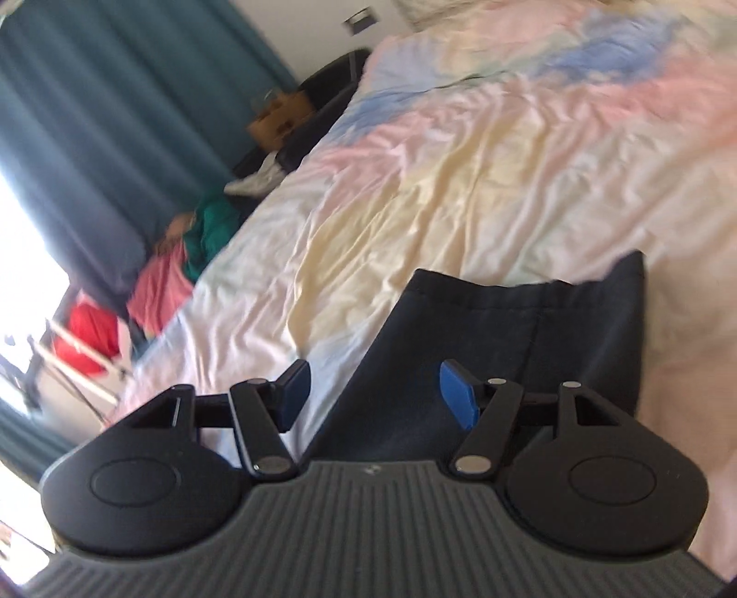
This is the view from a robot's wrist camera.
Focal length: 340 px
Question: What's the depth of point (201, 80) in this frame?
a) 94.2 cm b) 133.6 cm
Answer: b) 133.6 cm

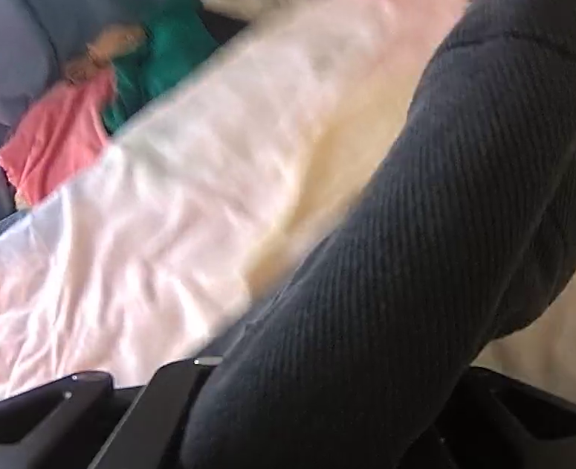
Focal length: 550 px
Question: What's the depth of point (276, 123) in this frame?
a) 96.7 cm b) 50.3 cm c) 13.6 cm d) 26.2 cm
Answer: b) 50.3 cm

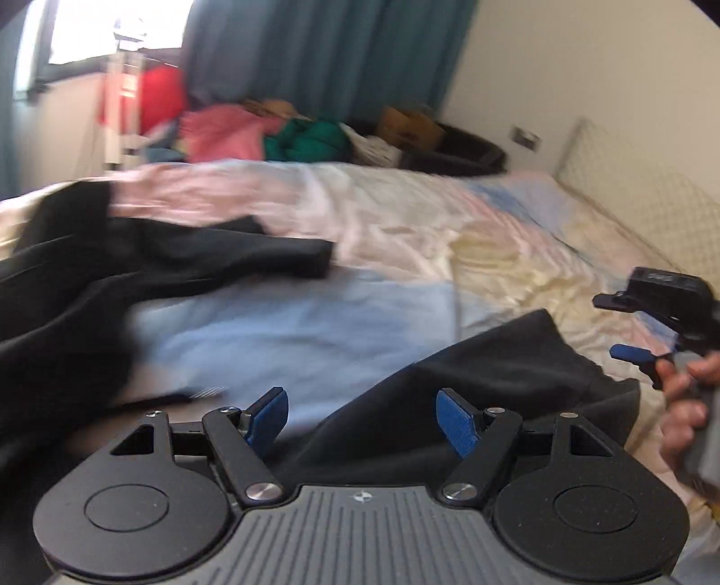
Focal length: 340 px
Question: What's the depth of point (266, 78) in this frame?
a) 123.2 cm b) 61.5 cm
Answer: a) 123.2 cm

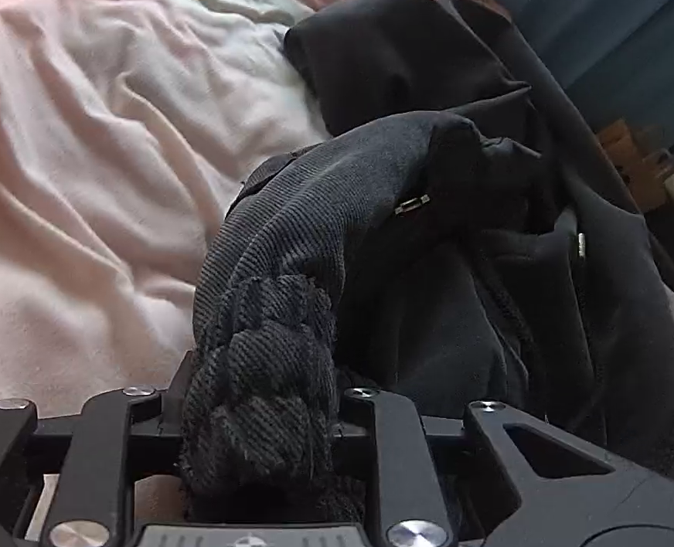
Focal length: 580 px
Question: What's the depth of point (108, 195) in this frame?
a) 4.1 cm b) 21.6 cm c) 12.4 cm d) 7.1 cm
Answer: b) 21.6 cm

